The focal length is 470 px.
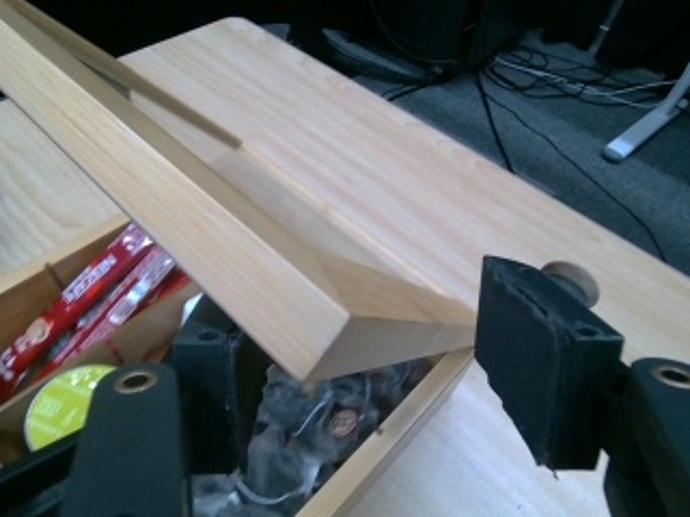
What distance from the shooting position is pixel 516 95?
5.718 feet

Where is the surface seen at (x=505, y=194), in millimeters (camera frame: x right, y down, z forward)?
(154, -61, 454)

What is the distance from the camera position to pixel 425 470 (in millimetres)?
294

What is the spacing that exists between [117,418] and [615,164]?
1.760 m

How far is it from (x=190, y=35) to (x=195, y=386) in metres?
0.631

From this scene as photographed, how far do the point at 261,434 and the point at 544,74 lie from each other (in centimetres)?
196.9

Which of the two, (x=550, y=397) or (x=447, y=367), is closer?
(x=550, y=397)

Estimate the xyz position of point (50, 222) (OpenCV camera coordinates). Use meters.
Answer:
(-0.251, -0.030, 0.391)

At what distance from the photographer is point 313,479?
242 millimetres

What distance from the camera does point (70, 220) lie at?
395 mm

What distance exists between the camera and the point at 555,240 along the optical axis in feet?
1.388

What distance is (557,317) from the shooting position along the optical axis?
74 mm

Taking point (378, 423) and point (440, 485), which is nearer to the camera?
point (378, 423)

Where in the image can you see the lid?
[201, 216]

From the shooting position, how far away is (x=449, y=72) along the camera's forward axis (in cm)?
174.7

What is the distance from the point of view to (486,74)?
1818 mm

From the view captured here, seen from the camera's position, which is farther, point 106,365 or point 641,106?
point 641,106

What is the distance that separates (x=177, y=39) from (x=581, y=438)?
2.127 ft
